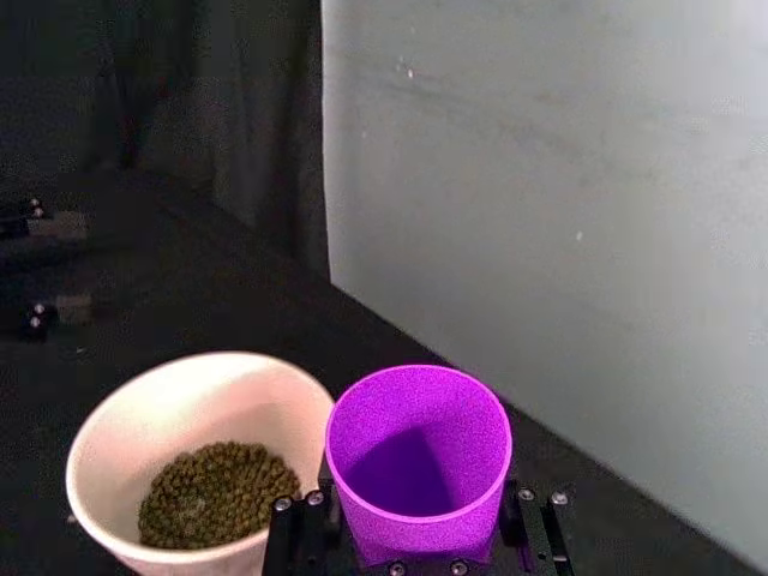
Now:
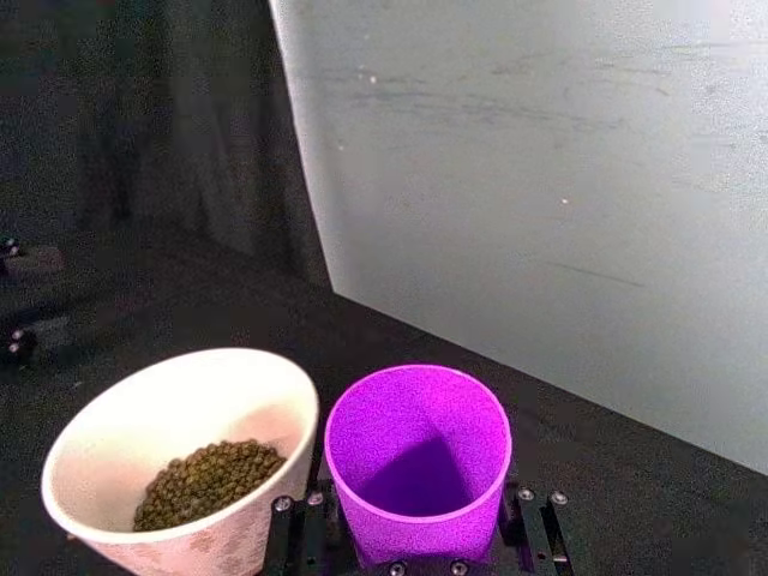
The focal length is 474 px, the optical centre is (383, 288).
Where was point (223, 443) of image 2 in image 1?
[231, 444]
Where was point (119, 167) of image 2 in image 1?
[133, 112]
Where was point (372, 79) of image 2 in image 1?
[409, 73]
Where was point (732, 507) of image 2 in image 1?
out of view
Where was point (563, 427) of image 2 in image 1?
[555, 475]
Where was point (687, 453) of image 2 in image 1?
[667, 519]
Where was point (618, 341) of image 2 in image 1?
[601, 377]
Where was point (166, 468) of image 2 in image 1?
[173, 463]
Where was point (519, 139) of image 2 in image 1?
[546, 167]
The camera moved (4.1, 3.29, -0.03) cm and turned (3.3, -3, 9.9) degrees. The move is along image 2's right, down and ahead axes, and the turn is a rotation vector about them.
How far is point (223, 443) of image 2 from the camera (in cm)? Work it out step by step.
Match in image 1: (231, 444)
Lens distortion: small
Corrected for the turn = (231, 444) rotated by (-3.3, 3, -9.9) degrees = (286, 494)
Shift in x = 286 - 223 = 63 px
Pixels from centre = 286 - 383 = -97 px
Depth = (focal length * move right - pixels from centre * move ahead) / shift = (474 * 4.1 - (-97) * (-0.03)) / 63 = (1943.4 - 2.91) / 63 = 1940.49 / 63 = 30.8 cm
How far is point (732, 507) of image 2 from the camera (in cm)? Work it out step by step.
Match in image 1: out of view, so can't triangulate
Depth by eye: about 26.9 cm
